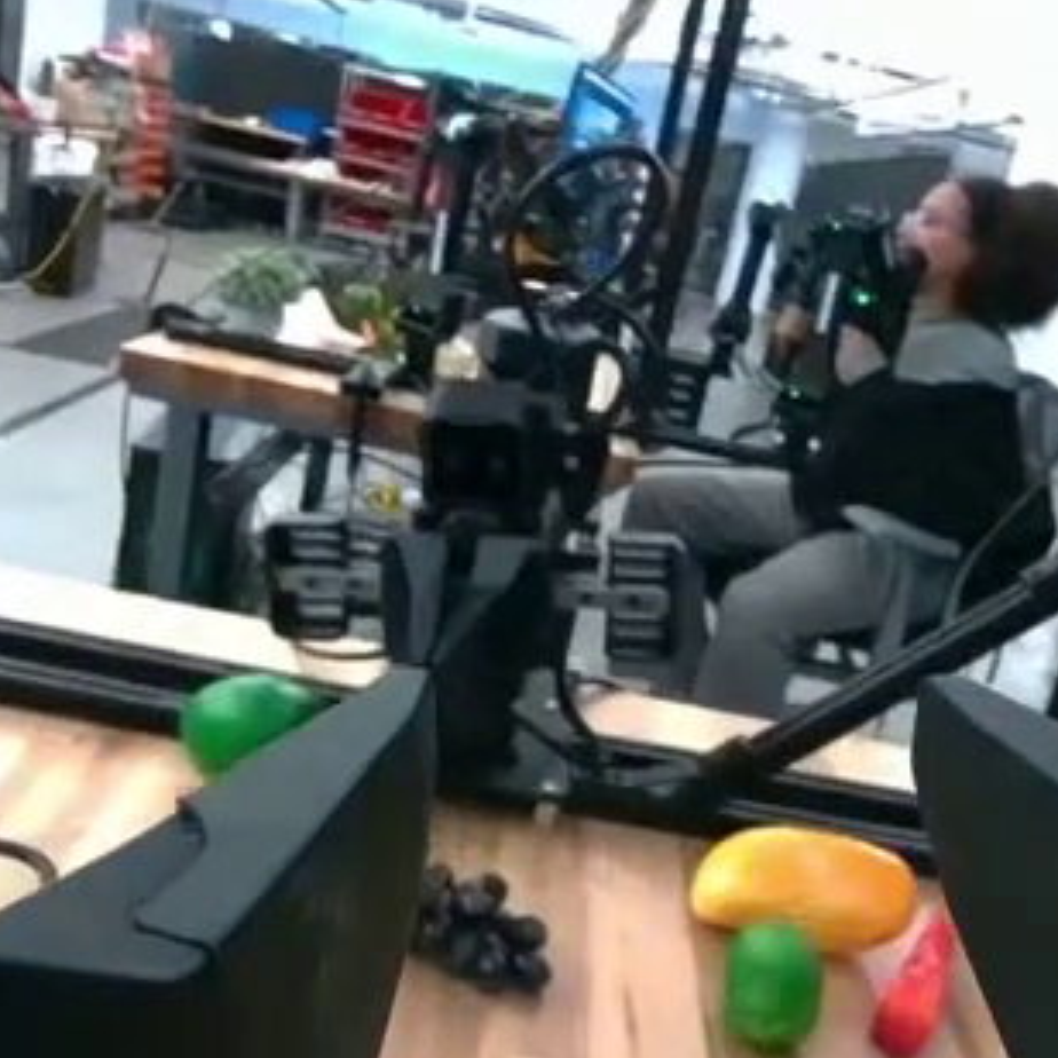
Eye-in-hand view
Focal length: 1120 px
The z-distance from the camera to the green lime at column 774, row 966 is 52.4cm.
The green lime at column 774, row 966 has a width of 4.4cm.
